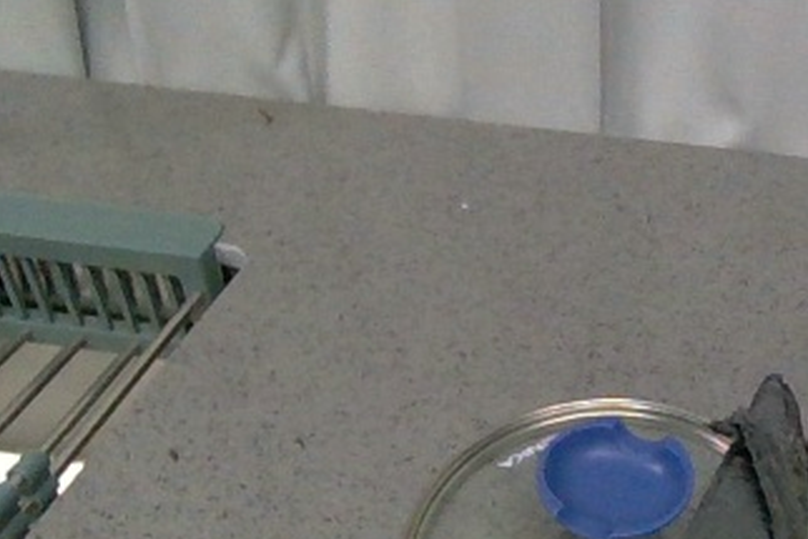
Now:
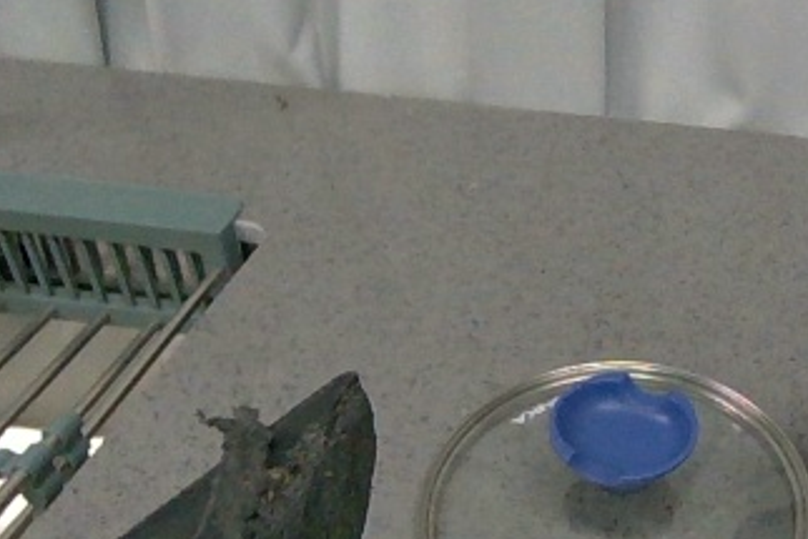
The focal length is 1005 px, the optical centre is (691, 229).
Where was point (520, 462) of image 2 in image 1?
[508, 507]
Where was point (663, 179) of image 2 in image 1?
[660, 200]
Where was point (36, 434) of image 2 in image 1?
[8, 464]
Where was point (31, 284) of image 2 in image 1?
[4, 306]
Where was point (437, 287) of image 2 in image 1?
[424, 315]
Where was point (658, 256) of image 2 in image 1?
[654, 284]
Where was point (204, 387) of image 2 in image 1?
[178, 424]
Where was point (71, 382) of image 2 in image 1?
[47, 405]
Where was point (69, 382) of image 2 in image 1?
[45, 405]
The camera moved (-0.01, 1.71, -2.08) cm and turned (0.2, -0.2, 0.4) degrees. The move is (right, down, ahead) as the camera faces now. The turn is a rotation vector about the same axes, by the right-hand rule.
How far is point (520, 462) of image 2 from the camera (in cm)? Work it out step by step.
Same point in image 1: (508, 507)
Lens distortion: small
Corrected for the turn = (508, 507) rotated by (-0.2, 0.2, -0.4) degrees = (513, 512)
Shift in y = 512 - 462 = 50 px
Pixels from centre = 512 - 229 = 283 px
Depth = (focal length × move down - pixels from centre × move ahead) / shift = (1005 × 1.71 - 283 × (-2.08)) / 50 = (1718.55 - (-588.64)) / 50 = 2307.19 / 50 = 46.1 cm
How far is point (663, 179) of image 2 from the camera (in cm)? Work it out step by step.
Same point in image 1: (660, 200)
Lens distortion: small
Corrected for the turn = (660, 200) rotated by (-0.2, 0.2, -0.4) degrees = (663, 204)
Shift in y = 204 - 179 = 25 px
Pixels from centre = 204 - 229 = -25 px
Depth = (focal length × move down - pixels from centre × move ahead) / shift = (1005 × 1.71 - (-25) × (-2.08)) / 25 = (1718.55 - 52) / 25 = 1666.55 / 25 = 66.7 cm
